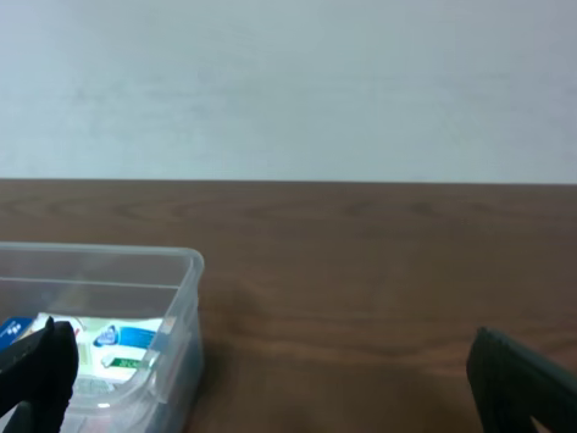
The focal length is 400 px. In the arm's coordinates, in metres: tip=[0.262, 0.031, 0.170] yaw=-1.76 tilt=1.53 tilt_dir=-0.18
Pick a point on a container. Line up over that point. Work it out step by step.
Container: at (5, 279)
Spot straight below the gripper: below the image
Offset right in the image ≈ -0.240 m
Offset up in the image ≈ 0.200 m
Image right, in the arm's axes = (cos(yaw), sin(yaw)) = (cos(-1.76), sin(-1.76)) = (-0.188, -0.982)
Image up, in the arm's axes = (-sin(yaw), cos(yaw)) = (0.982, -0.188)
Move = offset right · image right + offset up · image up = -0.240 · (-0.188, -0.982) + 0.200 · (0.982, -0.188) = (0.242, 0.198) m
Target = tip + move = (0.262, 0.031) + (0.242, 0.198) = (0.504, 0.229) m
Length of the move = √(0.242² + 0.198²) = 0.313 m
Lined up before the move (within 0.02 m)? 0.313 ≥ 0.02, so no
